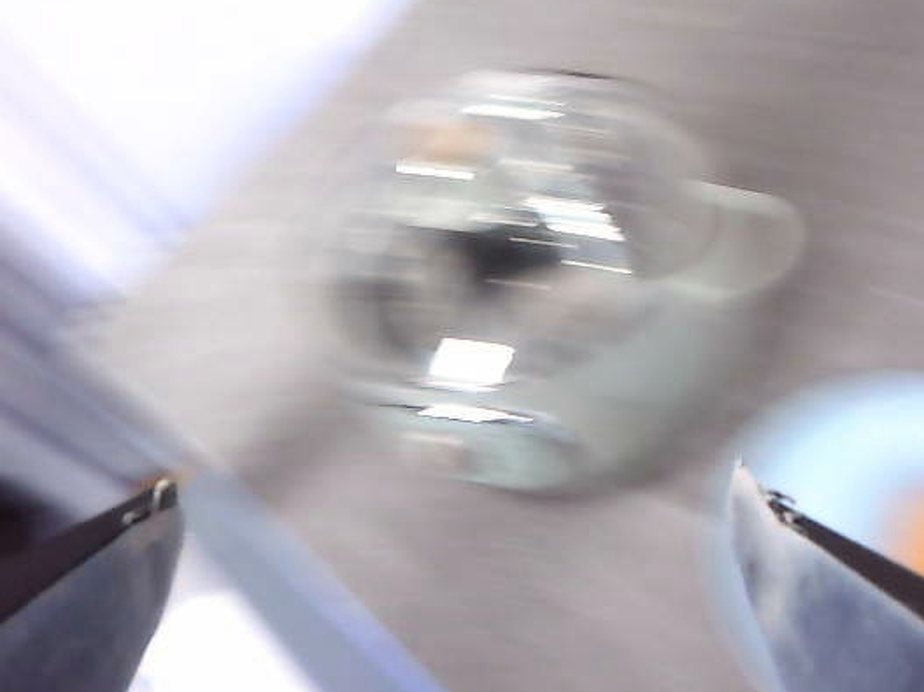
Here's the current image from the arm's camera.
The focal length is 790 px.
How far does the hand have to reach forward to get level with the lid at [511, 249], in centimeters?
43.4 centimeters
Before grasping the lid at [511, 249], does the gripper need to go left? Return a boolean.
False
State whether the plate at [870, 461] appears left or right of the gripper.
Right
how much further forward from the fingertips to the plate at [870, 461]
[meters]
0.255 meters
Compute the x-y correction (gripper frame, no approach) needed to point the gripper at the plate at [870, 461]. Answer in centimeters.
21.6 centimeters right, 13.4 centimeters down
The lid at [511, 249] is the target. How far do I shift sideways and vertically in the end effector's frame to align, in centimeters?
3.6 centimeters right, 6.3 centimeters down
